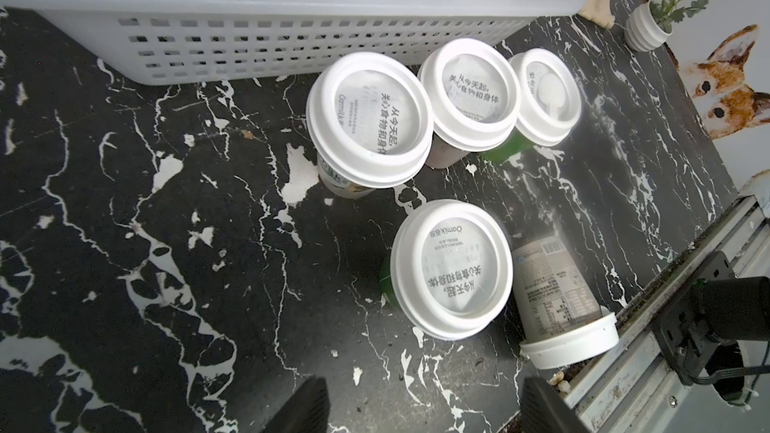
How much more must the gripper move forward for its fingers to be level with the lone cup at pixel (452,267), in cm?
Around 8.4 centimeters

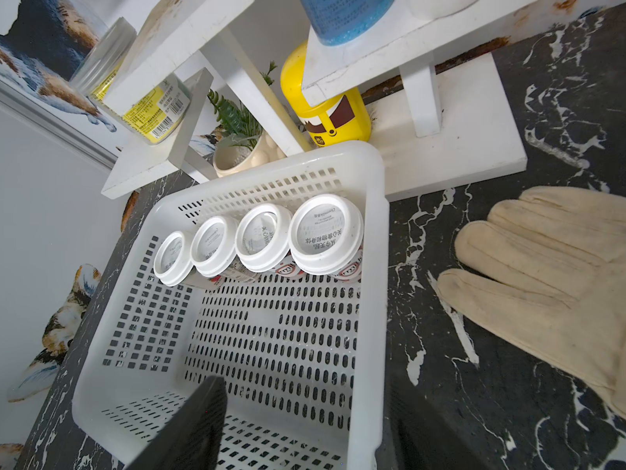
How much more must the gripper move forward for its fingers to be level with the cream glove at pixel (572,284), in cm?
Around 9.7 centimeters

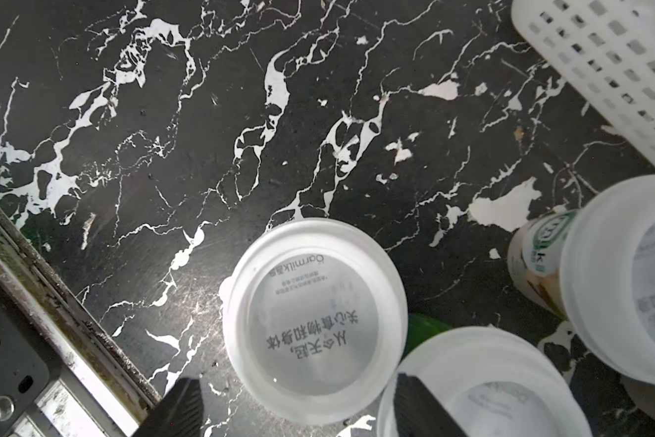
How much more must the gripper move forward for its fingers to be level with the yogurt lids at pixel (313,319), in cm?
Around 3.6 centimeters

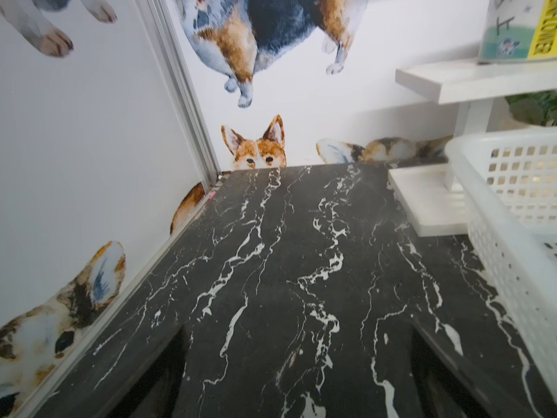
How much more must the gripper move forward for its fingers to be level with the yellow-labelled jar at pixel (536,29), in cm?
Around 19.6 centimeters

